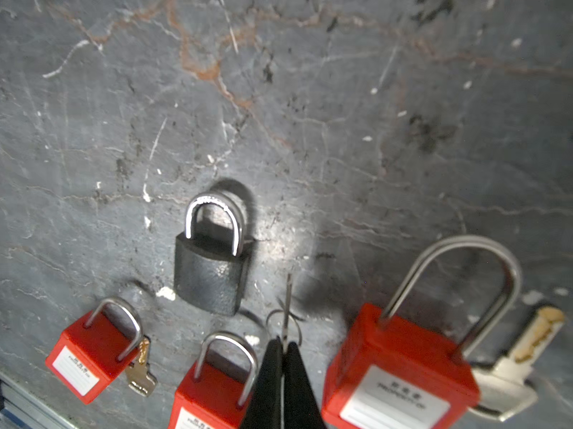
Of pixel [481, 112] and the thin metal key near [288, 293], which sits deeper in the scene?
the thin metal key near [288, 293]
Give me the depth of the flat silver key near [505, 383]. Roughly is fine.
approximately 9 centimetres
Estimate how far from the lens pixel [531, 208] is. Roughly is fine.
approximately 7 centimetres
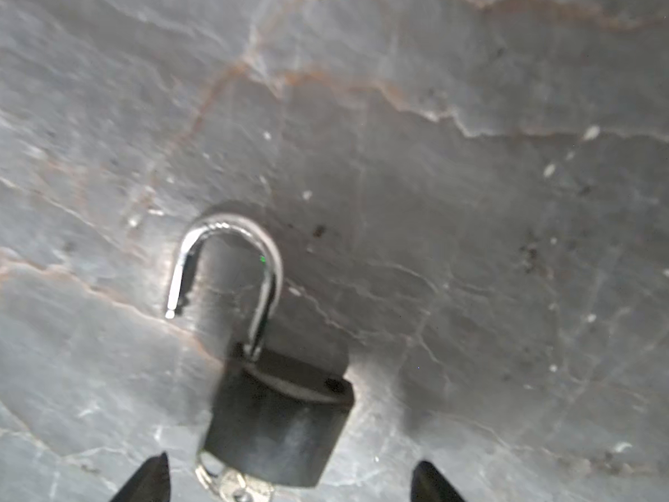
Of pixel [424, 498] and the silver key near [240, 493], which sits deeper in the scene?
the silver key near [240, 493]
Give me the depth of pixel [521, 367]. Roughly is fine.
approximately 10 centimetres
Estimate how far from the lens the black padlock near [278, 420] is. Roughly is fine.
approximately 9 centimetres
